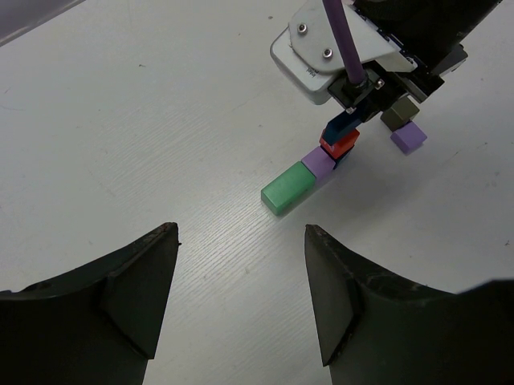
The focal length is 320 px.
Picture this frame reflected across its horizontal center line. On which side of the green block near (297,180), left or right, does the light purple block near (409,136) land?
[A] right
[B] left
[A] right
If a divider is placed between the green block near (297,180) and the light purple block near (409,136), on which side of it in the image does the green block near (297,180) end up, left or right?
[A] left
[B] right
[A] left
